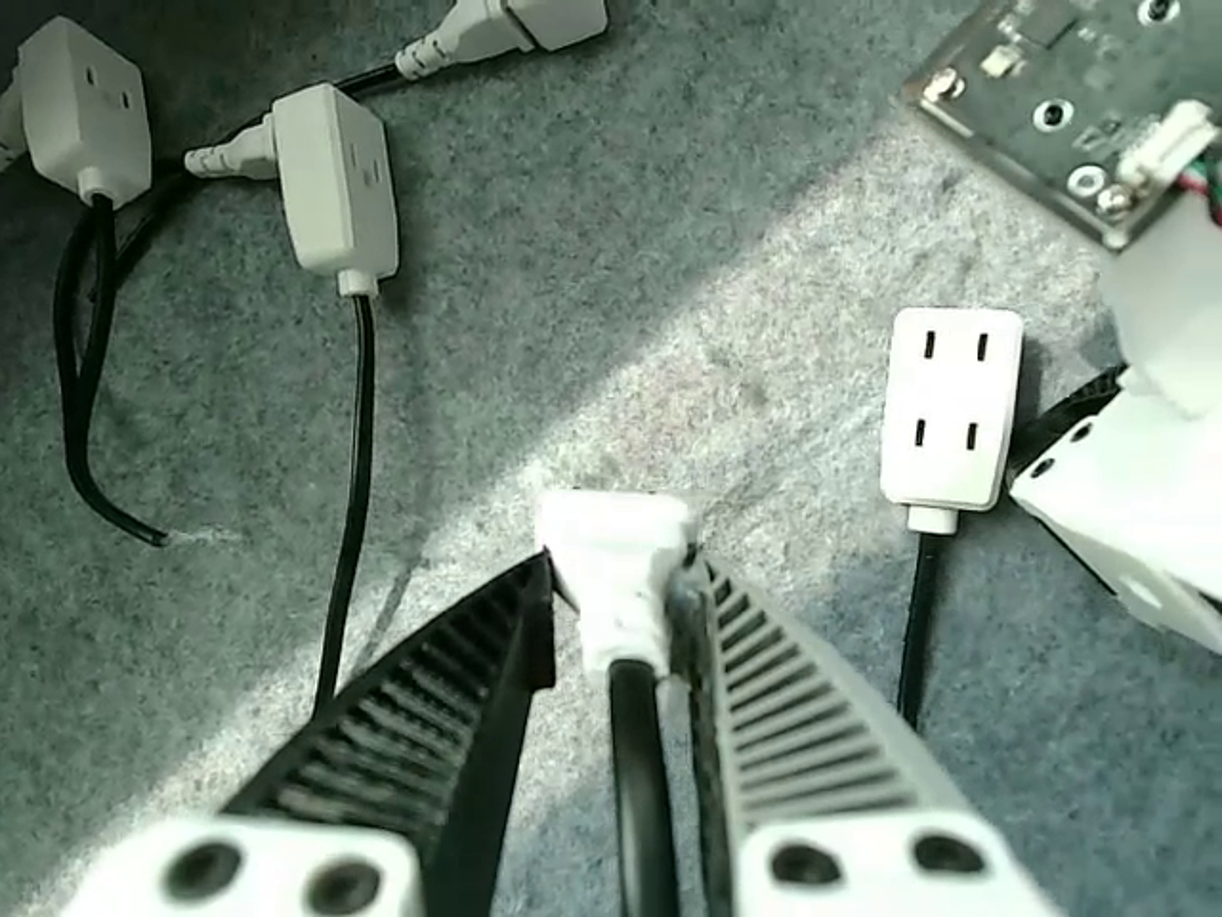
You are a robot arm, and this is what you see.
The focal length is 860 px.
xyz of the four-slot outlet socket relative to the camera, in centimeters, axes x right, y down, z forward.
(8.7, -1.2, 22.2)

